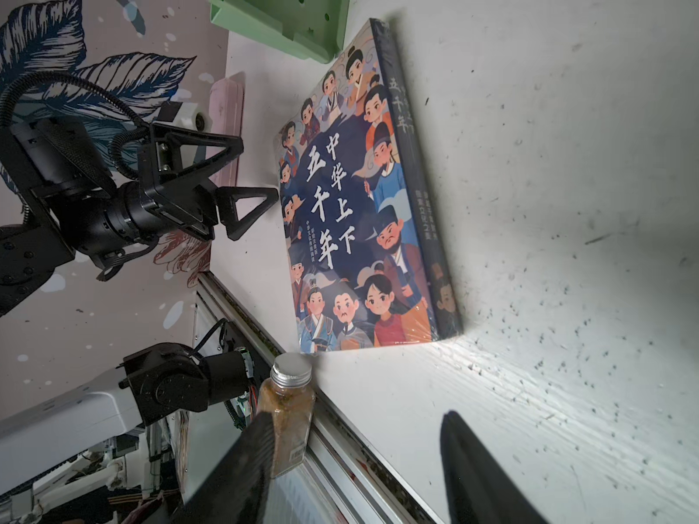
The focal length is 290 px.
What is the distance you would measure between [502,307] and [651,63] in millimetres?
131

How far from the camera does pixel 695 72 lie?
120mm

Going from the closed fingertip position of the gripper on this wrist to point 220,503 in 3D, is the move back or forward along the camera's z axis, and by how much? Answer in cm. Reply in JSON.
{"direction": "back", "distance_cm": 3.3}

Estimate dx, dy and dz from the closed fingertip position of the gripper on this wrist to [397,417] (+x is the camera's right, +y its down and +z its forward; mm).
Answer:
(39, 72, 151)

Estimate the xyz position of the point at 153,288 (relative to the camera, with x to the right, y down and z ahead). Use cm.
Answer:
(-41.3, 5.2, 63.5)

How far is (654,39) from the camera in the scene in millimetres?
129

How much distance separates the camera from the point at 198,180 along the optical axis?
10.65 inches

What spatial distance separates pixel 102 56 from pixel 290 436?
629 mm

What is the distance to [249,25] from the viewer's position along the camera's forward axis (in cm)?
25.2

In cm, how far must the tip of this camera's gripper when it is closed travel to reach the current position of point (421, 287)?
11.4

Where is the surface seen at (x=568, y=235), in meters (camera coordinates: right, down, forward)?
(0.118, -0.013, 0.155)

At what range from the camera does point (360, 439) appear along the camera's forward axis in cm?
28.3

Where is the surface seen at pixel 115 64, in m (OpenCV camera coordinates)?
(-0.396, -0.315, 0.507)

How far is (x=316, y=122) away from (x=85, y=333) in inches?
24.32

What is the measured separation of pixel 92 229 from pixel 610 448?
435mm

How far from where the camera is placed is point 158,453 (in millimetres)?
1090

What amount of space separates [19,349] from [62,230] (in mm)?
409

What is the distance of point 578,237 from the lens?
0.498ft

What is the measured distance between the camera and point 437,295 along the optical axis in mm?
192

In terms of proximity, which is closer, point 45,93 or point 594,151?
point 594,151

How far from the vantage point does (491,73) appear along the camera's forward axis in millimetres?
184

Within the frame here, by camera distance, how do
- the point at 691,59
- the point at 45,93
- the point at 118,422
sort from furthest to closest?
the point at 45,93 → the point at 118,422 → the point at 691,59

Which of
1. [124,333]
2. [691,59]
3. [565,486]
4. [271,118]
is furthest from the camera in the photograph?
[124,333]

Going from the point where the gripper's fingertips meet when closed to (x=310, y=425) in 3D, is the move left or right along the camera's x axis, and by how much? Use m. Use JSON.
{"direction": "left", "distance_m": 0.044}

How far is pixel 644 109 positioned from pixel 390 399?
0.24 meters

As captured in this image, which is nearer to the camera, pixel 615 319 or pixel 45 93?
pixel 615 319

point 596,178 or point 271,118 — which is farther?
point 271,118
